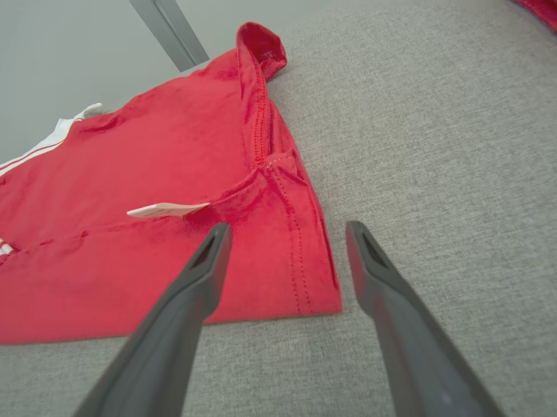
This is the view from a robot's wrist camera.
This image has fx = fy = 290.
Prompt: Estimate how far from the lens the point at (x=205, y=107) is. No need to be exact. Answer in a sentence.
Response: The z-distance from the camera to the point at (x=205, y=107) is 241 mm.

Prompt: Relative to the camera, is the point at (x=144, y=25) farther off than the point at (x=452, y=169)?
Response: yes

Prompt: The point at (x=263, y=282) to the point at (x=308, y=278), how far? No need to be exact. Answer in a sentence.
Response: The vector from the point at (x=263, y=282) to the point at (x=308, y=278) has a length of 24 mm.

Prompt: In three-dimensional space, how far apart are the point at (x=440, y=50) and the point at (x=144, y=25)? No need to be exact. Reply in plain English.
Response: Straight-line distance, the point at (x=440, y=50) to the point at (x=144, y=25): 600 mm.

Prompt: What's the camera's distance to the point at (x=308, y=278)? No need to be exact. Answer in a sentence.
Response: The distance from the camera to the point at (x=308, y=278) is 137 mm.

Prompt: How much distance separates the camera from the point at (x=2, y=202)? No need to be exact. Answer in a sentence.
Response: The point at (x=2, y=202) is at a depth of 309 mm.

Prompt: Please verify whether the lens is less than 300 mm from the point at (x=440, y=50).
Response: yes

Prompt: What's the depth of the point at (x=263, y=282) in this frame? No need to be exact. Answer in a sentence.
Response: From where the picture was taken, the point at (x=263, y=282) is about 146 mm away.

